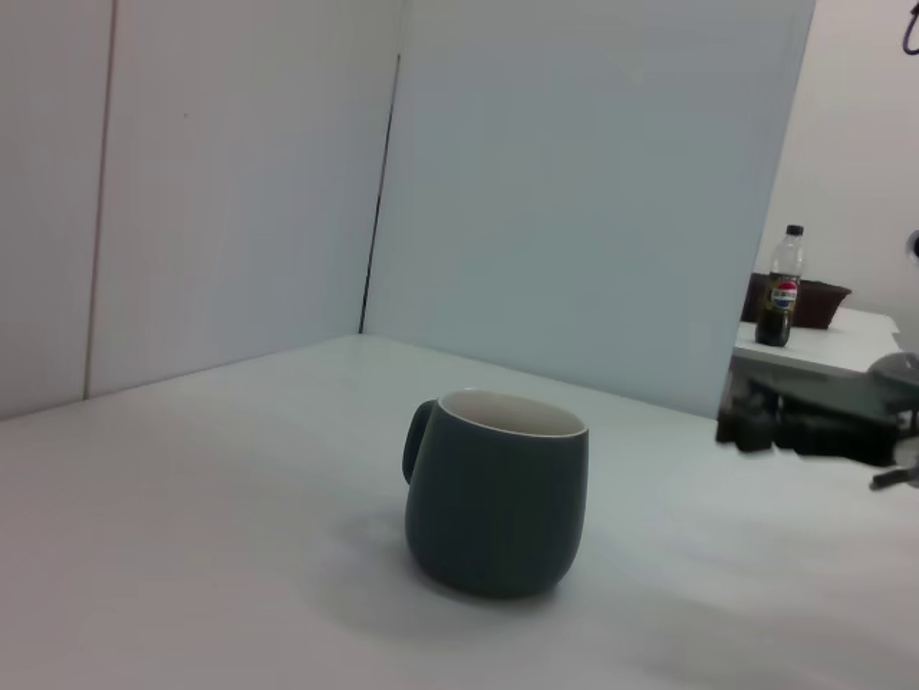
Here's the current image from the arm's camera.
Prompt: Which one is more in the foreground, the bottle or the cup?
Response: cup

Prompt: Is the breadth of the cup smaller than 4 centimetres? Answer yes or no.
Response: No

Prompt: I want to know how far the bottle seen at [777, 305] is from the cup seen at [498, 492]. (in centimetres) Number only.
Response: 139.7

